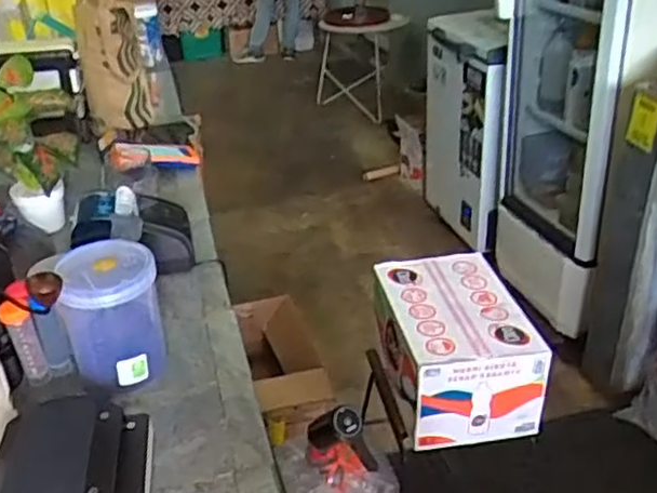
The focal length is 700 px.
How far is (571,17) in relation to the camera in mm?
2414

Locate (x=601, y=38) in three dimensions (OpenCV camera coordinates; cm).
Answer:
(81.2, -62.0, 213.6)

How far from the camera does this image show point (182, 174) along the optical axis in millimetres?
1429

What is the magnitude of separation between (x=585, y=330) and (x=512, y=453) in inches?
26.85

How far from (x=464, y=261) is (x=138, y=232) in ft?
3.159

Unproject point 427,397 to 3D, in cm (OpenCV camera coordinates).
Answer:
(20.1, 30.7, 144.3)

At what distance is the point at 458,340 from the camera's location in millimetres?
1489

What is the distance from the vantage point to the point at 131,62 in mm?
1660

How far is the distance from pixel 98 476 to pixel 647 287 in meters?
1.936

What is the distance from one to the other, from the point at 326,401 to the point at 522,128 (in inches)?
54.94

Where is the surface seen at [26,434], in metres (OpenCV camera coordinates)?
(-0.310, 0.192, 0.708)

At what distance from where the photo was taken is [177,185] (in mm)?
1378

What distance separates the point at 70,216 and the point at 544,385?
3.311ft

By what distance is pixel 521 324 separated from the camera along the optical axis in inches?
60.05

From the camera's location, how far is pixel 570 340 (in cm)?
251.0

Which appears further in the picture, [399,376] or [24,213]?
[399,376]

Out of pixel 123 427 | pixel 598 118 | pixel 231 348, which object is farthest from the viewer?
pixel 598 118

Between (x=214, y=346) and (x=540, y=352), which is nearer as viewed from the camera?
(x=214, y=346)

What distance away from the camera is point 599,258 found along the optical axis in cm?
244.6

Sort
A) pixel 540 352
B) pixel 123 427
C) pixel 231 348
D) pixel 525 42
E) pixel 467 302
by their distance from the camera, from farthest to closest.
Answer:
pixel 525 42
pixel 467 302
pixel 540 352
pixel 231 348
pixel 123 427

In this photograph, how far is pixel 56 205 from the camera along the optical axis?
126.7 cm

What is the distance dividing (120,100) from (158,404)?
3.350 feet

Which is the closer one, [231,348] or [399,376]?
[231,348]
